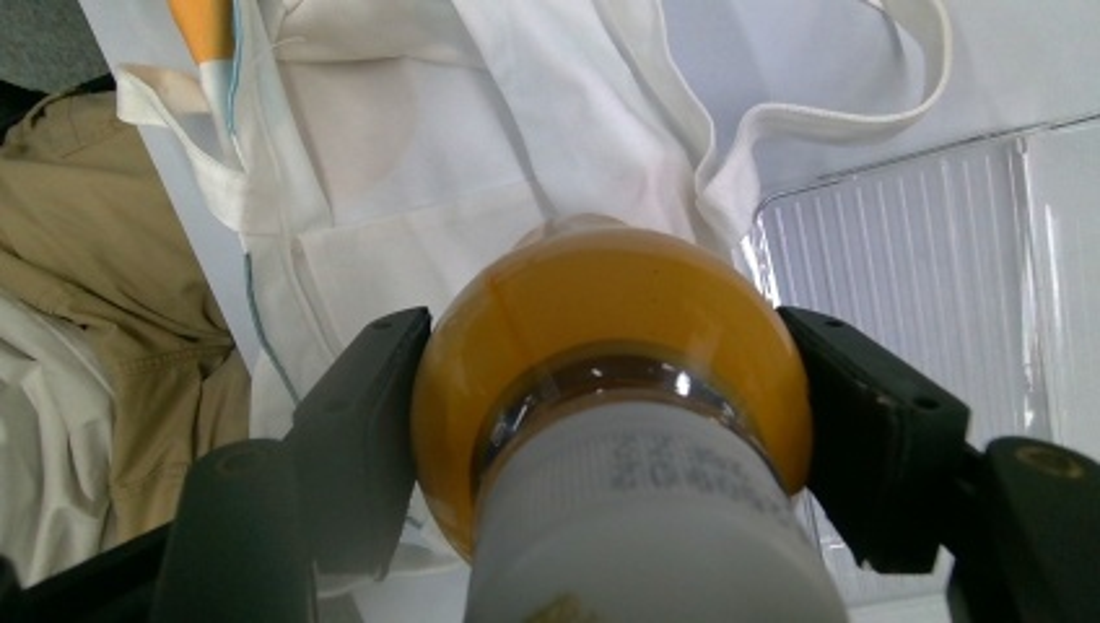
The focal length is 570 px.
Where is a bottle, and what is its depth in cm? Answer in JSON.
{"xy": [613, 403], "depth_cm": 6.7}
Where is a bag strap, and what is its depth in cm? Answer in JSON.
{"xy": [774, 120], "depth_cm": 23.0}
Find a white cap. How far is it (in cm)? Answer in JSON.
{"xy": [639, 528], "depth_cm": 5.0}
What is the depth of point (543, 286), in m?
0.078
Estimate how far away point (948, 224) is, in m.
0.283
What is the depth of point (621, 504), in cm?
5.2
